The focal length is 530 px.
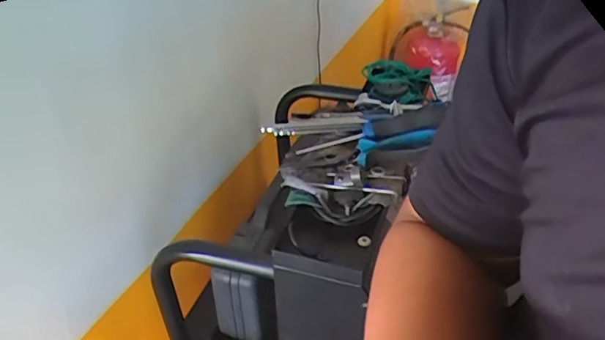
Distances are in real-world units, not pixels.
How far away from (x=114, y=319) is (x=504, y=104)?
551mm

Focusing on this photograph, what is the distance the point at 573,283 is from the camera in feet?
0.734

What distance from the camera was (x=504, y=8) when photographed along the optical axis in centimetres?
28.0

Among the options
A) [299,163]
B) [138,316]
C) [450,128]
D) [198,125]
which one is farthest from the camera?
[198,125]

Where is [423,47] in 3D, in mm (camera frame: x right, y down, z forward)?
(334, -336, 1467)

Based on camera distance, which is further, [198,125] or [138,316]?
[198,125]

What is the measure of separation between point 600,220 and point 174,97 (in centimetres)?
52.0

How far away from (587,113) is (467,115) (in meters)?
0.105

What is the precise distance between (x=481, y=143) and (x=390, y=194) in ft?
0.818

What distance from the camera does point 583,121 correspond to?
0.739ft

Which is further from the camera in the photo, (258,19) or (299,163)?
(258,19)

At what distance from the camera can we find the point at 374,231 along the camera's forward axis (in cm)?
54.9

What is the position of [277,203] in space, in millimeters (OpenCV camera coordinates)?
(-34, 45, 711)

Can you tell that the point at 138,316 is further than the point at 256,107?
No

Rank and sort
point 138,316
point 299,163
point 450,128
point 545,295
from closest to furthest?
1. point 545,295
2. point 450,128
3. point 299,163
4. point 138,316

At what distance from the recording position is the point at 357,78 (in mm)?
1533

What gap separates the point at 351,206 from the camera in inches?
22.12

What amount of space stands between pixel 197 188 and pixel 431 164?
628 millimetres

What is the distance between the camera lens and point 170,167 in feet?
2.588

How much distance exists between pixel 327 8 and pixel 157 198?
1.790 ft

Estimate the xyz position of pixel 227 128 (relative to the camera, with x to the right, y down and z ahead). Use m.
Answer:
(-0.125, -0.069, 0.889)

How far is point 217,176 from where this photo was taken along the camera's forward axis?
3.186 ft

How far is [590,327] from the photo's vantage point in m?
0.221
